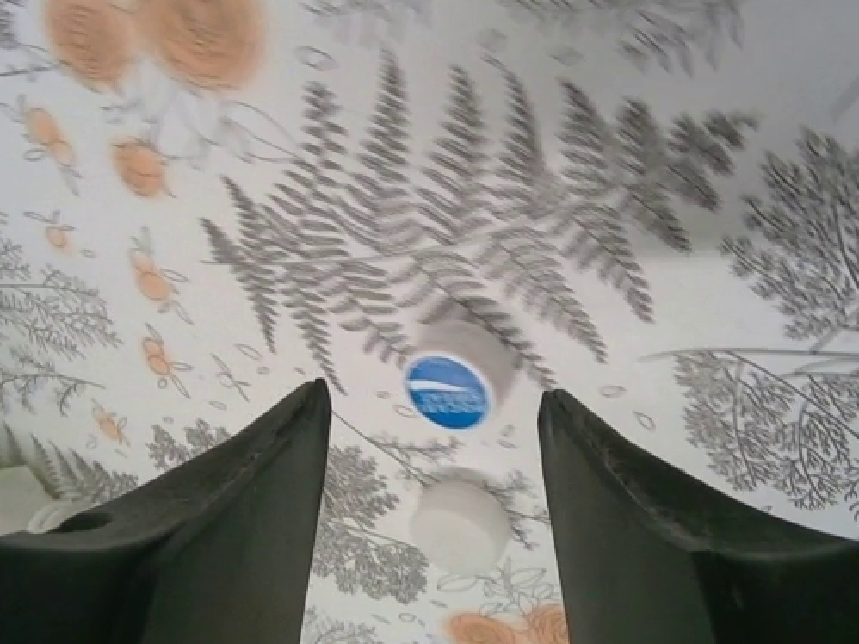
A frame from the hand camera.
Reading the photo row by row from the bottom, which of the plain white cap at x=458, y=519 or the blue logo would you reach first?
The plain white cap
If a scanner read this picture from top to bottom, which of the blue logo or the plain white cap at x=458, y=519 would get scanned last?
The plain white cap
